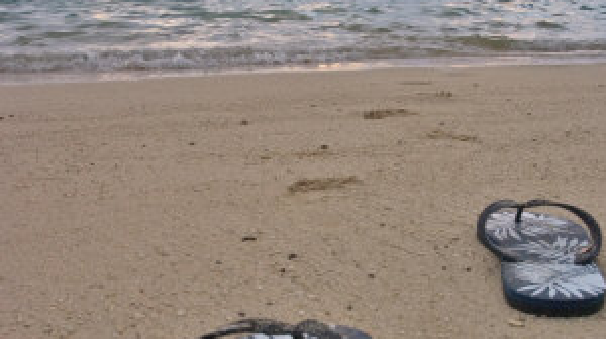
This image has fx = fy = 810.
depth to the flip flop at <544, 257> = 648 mm
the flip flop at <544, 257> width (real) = 93 mm
